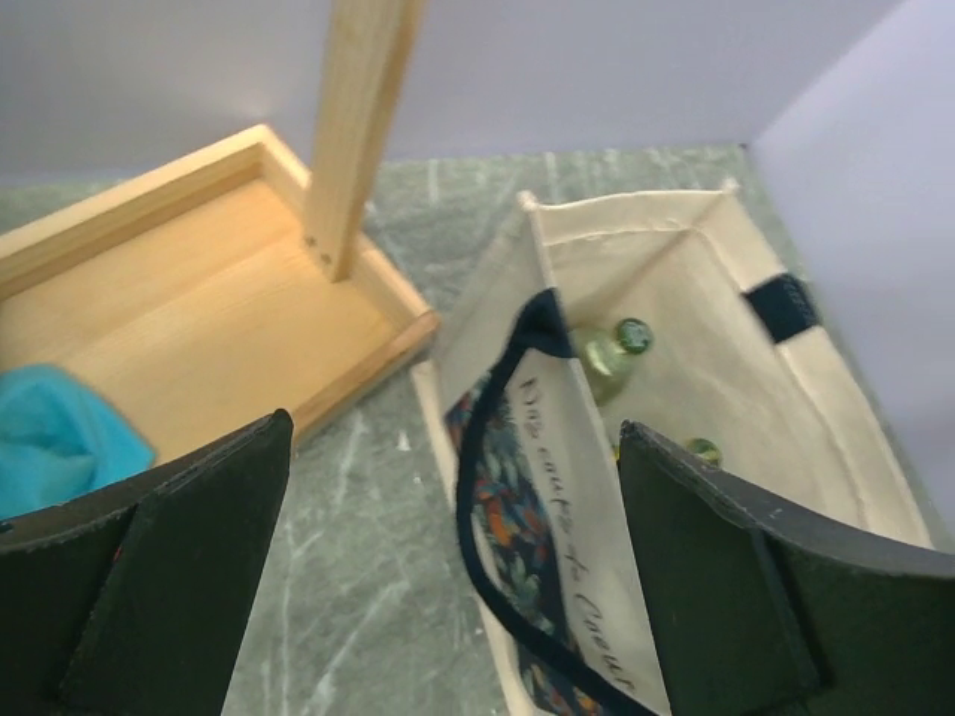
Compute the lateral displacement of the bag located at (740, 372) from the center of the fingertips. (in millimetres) Close to 179 millimetres to the right.
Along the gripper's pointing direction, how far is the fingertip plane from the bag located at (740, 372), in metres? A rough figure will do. About 0.16 metres, forward only.
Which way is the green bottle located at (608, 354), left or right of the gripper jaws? The answer is right.
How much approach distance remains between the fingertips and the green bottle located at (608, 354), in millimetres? About 190 millimetres, forward only.
